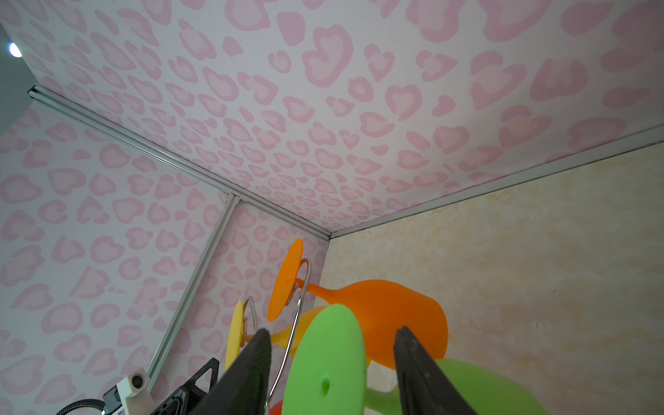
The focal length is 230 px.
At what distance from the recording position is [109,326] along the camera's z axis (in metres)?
0.616

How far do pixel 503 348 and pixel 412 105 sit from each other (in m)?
0.365

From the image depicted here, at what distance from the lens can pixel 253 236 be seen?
851 mm

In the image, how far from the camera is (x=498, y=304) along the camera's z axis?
0.355m

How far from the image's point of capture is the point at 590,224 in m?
0.304

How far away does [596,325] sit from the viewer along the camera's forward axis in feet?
0.874

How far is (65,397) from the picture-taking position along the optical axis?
553 mm

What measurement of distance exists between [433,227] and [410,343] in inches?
19.01

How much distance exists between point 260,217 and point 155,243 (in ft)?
1.072

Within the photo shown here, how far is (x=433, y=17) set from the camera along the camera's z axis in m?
0.276

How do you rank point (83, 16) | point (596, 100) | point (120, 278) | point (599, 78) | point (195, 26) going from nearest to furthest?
point (599, 78), point (596, 100), point (195, 26), point (83, 16), point (120, 278)

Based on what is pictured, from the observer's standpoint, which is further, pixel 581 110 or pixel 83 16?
pixel 83 16

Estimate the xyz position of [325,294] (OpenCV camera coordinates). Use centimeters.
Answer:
(-0.4, 8.3, 24.0)

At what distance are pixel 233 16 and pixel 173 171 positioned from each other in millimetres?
578

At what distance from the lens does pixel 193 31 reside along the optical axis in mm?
385

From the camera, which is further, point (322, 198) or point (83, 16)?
point (322, 198)

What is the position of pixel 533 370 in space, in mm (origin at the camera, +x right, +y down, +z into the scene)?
(259, 193, 295)

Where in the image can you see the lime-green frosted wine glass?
(325,362)
